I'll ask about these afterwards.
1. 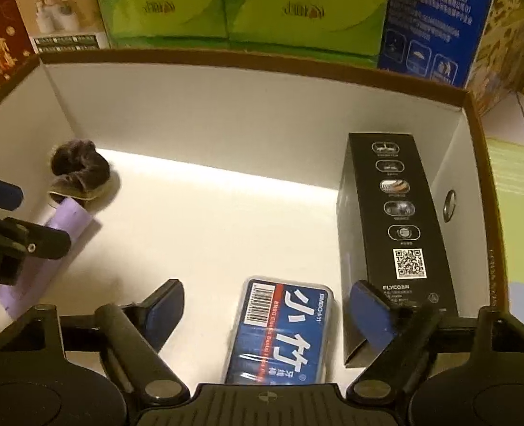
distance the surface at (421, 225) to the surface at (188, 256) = 16 cm
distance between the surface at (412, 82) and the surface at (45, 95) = 29 cm
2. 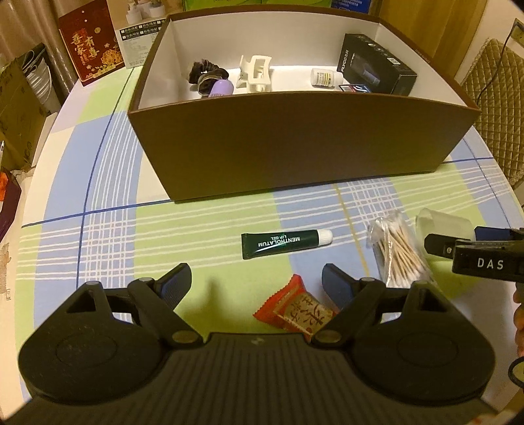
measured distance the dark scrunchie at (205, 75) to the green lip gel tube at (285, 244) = 24 cm
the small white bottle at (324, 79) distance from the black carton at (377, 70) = 8 cm
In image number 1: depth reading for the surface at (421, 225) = 17 cm
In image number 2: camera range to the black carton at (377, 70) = 27 cm
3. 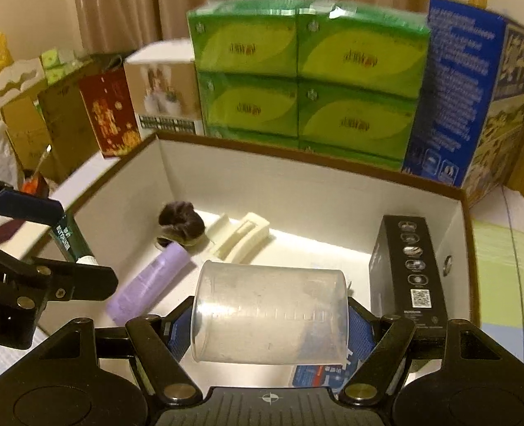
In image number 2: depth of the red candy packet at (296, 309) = 17 cm
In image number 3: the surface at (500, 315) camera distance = 25 cm
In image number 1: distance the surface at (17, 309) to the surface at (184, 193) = 17 cm
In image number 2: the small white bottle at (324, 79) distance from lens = 31 cm
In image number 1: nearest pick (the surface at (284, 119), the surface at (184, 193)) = the surface at (284, 119)
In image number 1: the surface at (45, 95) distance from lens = 26 cm
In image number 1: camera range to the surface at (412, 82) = 18 cm
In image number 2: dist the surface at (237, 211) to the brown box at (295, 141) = 9 cm
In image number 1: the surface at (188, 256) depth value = 25 cm
